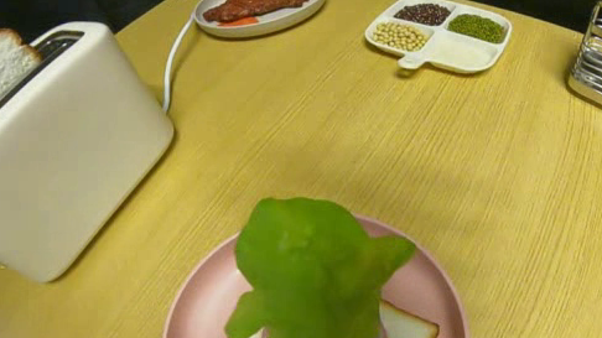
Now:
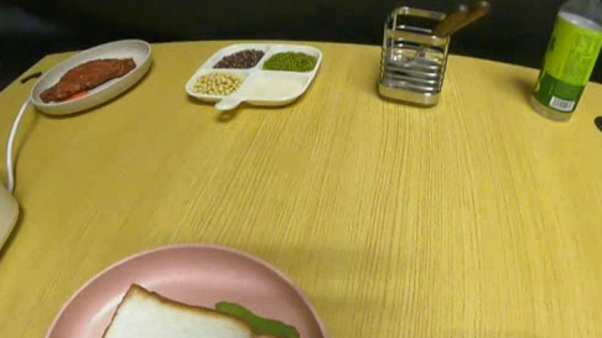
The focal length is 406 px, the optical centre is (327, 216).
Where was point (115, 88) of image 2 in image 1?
[287, 20]
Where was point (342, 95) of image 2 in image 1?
[529, 78]
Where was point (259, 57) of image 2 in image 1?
[444, 15]
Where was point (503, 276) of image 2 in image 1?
out of view
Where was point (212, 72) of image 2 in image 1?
[394, 21]
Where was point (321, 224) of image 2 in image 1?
[490, 219]
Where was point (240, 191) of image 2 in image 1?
[414, 163]
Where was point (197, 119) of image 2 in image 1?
[375, 70]
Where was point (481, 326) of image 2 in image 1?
out of view
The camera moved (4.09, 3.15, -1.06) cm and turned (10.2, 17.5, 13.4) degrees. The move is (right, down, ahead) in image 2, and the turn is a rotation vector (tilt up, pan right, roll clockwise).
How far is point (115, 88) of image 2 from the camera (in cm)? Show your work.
Same point in image 1: (287, 20)
Lens distortion: too large to triangulate
Estimated depth ≈ 48.3 cm
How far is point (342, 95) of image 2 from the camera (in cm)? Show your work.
Same point in image 1: (529, 78)
Lens distortion: too large to triangulate
Estimated depth ≈ 46.7 cm
